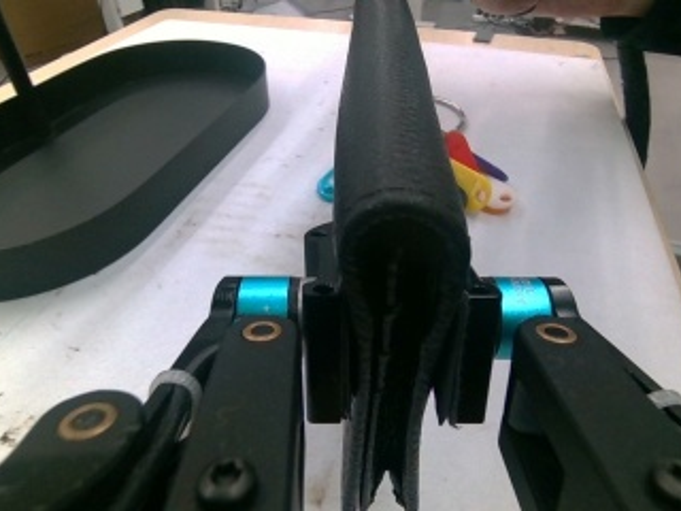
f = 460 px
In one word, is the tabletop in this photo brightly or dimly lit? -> Brightly
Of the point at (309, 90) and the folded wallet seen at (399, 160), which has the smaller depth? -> The folded wallet seen at (399, 160).
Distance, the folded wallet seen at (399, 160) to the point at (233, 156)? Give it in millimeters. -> Roughly 269 millimetres.
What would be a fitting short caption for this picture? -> Gripper holding a black folded item
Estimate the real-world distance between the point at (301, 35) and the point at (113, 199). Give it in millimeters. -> Roughly 327 millimetres.
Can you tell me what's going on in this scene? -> A black gripper with bright blue joints is holding a folded, dark leather-like item above a white tabletop. Behind it lies a metal ring with colorful tags, and a black tray with rounded ends sits to the left. Part of a person's arm or hand seems to be visible at the top right.
